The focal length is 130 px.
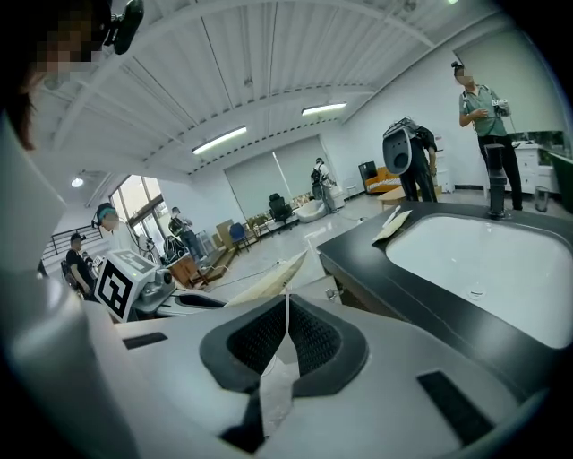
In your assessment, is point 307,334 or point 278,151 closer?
point 307,334

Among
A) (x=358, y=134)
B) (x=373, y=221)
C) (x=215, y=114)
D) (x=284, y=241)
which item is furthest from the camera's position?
(x=358, y=134)

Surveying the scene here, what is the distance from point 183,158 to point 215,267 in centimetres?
280.3

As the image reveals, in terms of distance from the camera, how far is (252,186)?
4.160 meters

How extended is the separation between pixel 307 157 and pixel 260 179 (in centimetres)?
170.0

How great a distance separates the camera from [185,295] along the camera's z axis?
0.166 metres

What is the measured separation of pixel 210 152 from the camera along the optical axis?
3.158m

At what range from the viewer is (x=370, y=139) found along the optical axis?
3.277 meters

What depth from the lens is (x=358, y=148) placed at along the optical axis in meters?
3.860

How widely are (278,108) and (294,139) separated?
153.8 centimetres

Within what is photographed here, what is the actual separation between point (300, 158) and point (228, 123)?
2.513 m

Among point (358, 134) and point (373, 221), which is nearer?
point (373, 221)

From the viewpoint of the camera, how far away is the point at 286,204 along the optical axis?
4.157 m

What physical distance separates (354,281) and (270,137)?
4710mm

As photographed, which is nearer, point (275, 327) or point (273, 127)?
point (275, 327)

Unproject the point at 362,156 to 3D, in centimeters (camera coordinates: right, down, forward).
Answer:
(252.2, -244.1, 390.7)

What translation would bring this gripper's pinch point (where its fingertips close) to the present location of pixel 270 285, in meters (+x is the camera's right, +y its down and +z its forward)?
(-0.015, 0.022, 0.066)

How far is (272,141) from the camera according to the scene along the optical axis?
385.4 centimetres

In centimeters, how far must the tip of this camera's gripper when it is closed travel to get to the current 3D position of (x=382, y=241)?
34.1

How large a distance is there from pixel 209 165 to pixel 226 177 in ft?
2.329

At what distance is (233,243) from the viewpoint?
12.567 feet

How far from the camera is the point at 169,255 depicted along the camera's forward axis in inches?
70.44

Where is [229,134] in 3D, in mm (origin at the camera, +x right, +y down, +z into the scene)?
(-1134, -1858, 2248)

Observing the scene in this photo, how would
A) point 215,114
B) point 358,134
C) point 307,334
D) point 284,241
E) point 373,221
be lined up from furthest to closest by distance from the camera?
point 358,134 → point 284,241 → point 215,114 → point 373,221 → point 307,334

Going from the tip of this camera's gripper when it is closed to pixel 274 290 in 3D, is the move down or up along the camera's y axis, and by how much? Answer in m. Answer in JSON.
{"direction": "down", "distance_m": 0.031}

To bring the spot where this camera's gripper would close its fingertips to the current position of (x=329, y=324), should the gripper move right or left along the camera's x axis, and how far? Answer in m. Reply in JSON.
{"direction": "right", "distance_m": 0.029}

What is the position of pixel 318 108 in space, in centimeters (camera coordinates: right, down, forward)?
(68.2, -262.9, 235.9)
